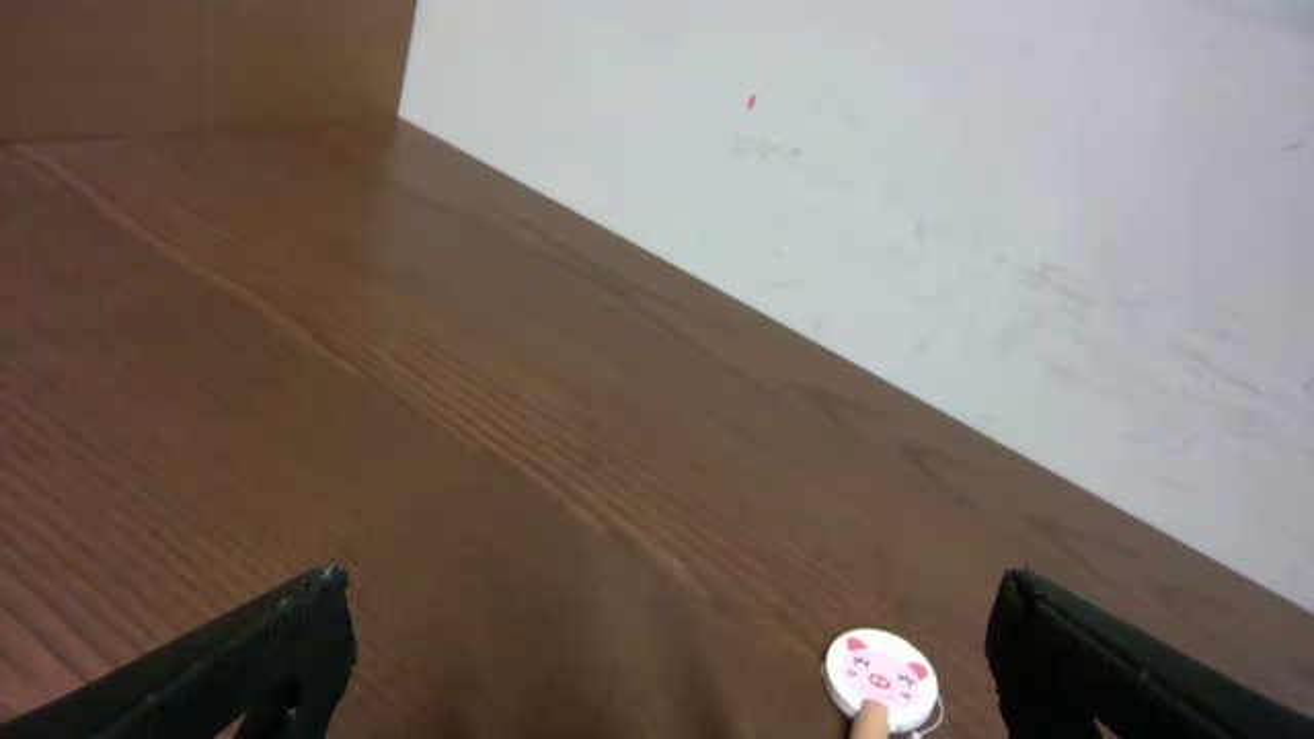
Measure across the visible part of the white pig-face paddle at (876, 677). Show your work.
Actual size ~ 5.2 cm
Opposite edges: (825, 659), (937, 700)
Size in pixels = sqrt((937 - 825)**2 + (700 - 659)**2) = 119 px
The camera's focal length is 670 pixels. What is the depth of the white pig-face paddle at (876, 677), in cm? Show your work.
Distance from the camera = focal length * actual size / size in pixels = 670 * 5.2 / 119 = 29.3 cm
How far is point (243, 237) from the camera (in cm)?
44.2
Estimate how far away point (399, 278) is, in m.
0.470
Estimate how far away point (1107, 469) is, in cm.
57.5
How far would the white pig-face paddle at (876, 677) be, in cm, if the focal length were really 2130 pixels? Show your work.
Distance from the camera = focal length * actual size / size in pixels = 2130 * 5.2 / 119 = 93.1 cm
